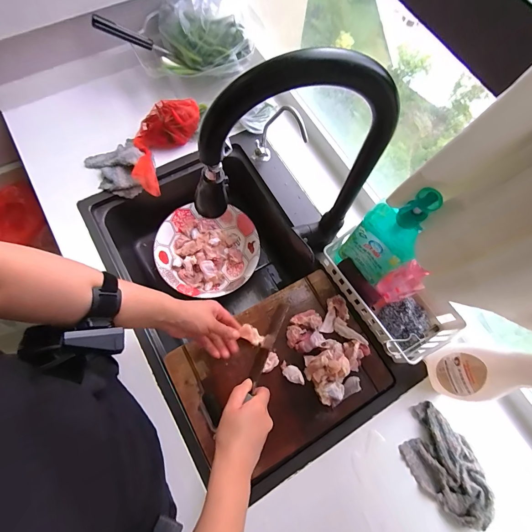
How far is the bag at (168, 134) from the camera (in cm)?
65.5
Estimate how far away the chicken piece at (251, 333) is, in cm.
57.3
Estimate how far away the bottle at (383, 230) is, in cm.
50.5
